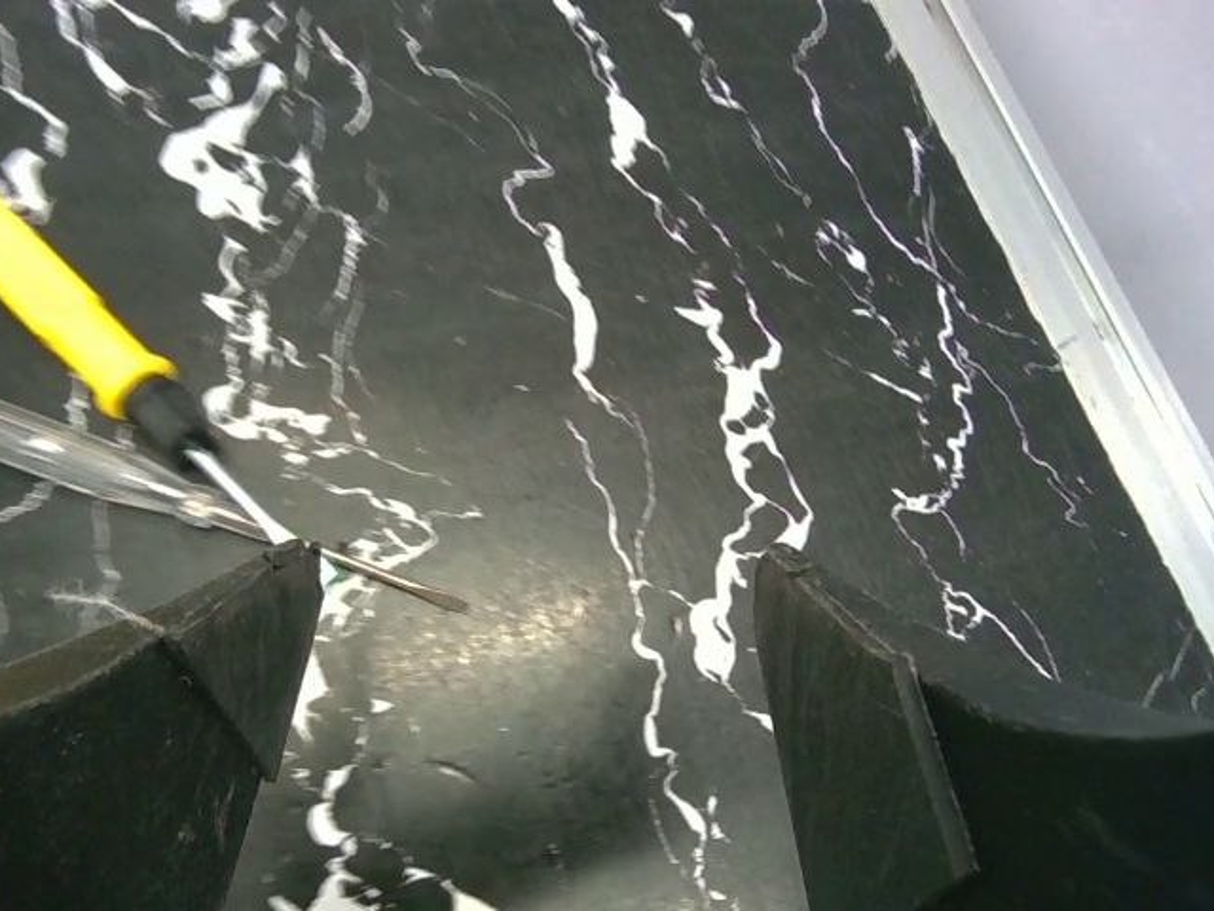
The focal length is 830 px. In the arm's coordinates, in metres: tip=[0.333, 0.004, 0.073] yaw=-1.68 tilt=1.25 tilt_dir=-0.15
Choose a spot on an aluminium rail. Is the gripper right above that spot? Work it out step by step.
Aluminium rail: pixel (1097, 361)
Where the gripper would land: (509, 624)
Offset right in the image ≈ 0.189 m
Offset up in the image ≈ 0.087 m
Image right, in the arm's axes = (cos(yaw), sin(yaw)) = (cos(-1.68), sin(-1.68)) = (-0.109, -0.994)
Image up, in the arm's axes = (-sin(yaw), cos(yaw)) = (0.994, -0.109)
Move = offset right × image right + offset up × image up = 0.189 × (-0.109, -0.994) + 0.087 × (0.994, -0.109) = (0.066, -0.197) m
Goal = tip + move = (0.333, 0.004) + (0.066, -0.197) = (0.399, -0.193) m
Distance to move = √(0.066² + (-0.197)²) = 0.208 m
Lined up (within 0.02 m)? 0.208 ≥ 0.02, so no
